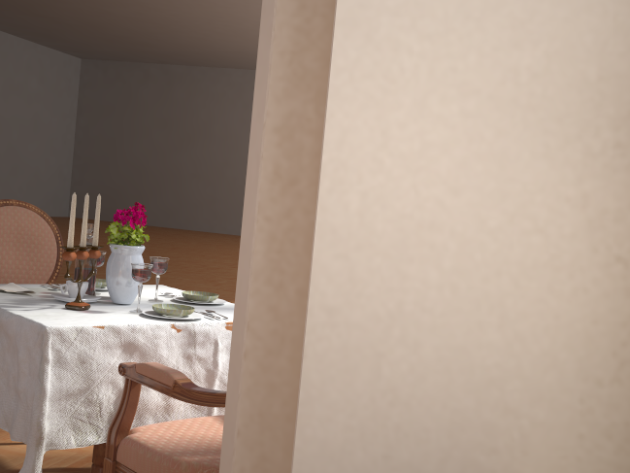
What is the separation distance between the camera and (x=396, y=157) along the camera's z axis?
0.76 metres

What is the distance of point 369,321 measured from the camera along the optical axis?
77 cm

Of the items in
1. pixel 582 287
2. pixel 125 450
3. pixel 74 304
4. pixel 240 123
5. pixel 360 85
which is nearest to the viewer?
pixel 582 287

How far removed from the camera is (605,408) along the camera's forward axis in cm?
71

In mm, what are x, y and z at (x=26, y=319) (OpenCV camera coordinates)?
(-719, 206, 2190)

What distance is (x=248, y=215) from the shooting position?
3.31ft

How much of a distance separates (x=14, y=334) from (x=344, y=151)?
169 cm

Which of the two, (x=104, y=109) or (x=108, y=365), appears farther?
(x=104, y=109)

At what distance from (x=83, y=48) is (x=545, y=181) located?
2064 centimetres

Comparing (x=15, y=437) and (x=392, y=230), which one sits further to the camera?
(x=15, y=437)

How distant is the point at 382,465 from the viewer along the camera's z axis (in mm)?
764

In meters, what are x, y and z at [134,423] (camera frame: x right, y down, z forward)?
(-0.47, 0.49, 2.27)

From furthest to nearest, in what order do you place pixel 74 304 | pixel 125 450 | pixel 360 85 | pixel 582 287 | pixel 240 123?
pixel 240 123 → pixel 74 304 → pixel 125 450 → pixel 360 85 → pixel 582 287

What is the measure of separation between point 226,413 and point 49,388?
1.21 meters

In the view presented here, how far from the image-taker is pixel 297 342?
0.97 meters

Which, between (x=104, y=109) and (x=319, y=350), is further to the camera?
(x=104, y=109)

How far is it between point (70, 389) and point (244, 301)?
1291 mm

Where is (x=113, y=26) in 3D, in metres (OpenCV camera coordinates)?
(-3.91, -4.07, 16.94)

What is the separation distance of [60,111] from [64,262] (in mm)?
11872

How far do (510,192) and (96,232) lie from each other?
190cm

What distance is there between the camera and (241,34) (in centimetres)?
1632

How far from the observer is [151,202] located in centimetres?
2158

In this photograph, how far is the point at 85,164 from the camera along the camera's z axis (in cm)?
2205
